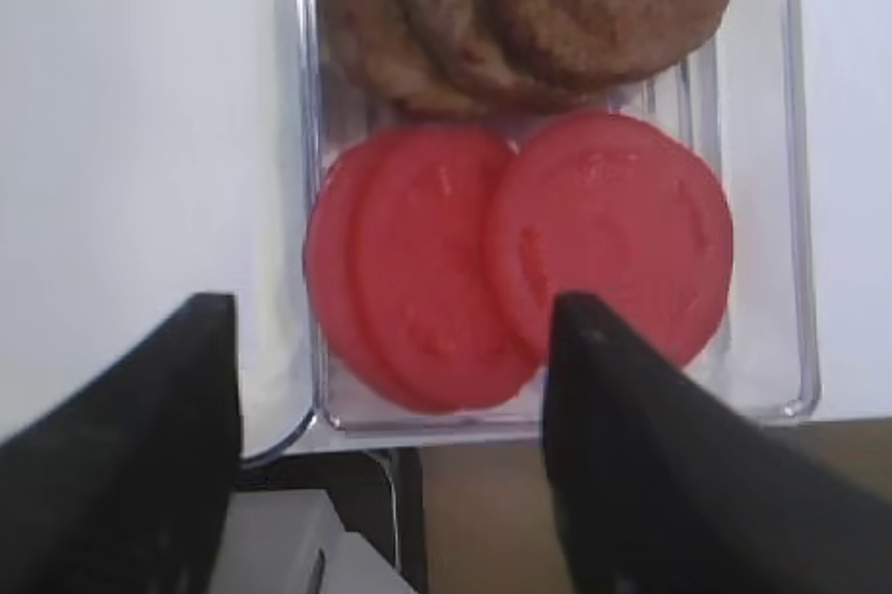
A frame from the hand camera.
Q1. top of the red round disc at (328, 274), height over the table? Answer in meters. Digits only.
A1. 0.061

